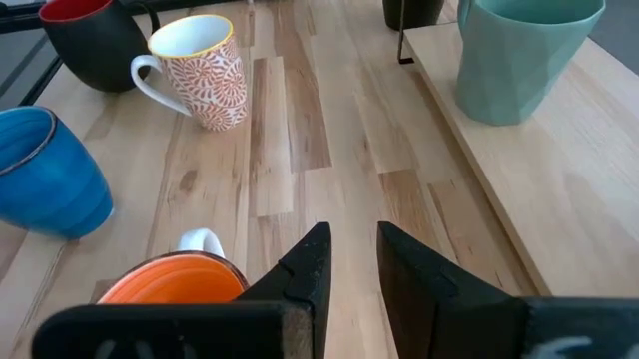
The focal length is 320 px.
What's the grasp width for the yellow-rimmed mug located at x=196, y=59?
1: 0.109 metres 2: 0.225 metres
1

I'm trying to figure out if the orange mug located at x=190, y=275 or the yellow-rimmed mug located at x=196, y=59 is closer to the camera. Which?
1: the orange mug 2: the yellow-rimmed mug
1

